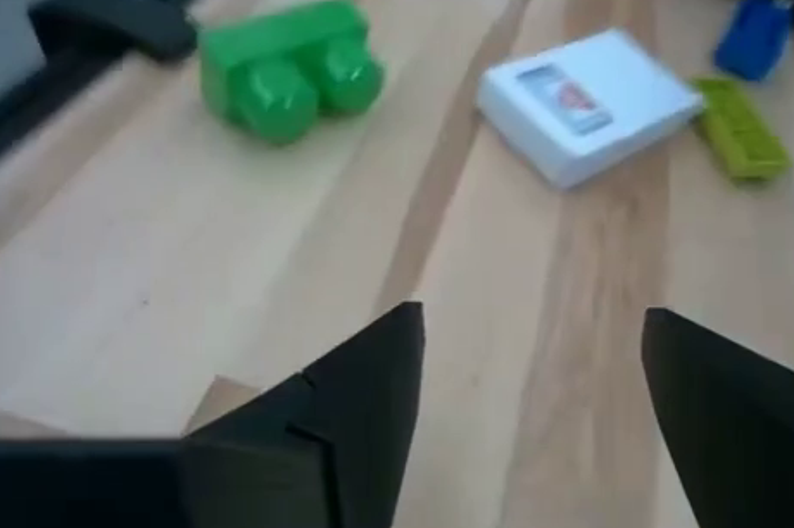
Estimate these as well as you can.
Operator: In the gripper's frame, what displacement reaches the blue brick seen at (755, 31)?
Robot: 15.1 centimetres right / 5.0 centimetres up / 25.5 centimetres forward.
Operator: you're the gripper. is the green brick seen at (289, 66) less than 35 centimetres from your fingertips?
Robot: Yep.
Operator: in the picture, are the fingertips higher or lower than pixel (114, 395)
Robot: Higher.
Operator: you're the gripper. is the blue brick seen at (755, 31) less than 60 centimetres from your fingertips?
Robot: Yep.
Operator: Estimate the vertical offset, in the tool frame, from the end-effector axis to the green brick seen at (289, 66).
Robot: 4.0 centimetres up.
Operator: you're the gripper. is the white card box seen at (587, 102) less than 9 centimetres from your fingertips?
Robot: Nope.
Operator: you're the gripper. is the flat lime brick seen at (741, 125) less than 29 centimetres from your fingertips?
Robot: Yep.
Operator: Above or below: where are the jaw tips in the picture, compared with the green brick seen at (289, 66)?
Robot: Below.
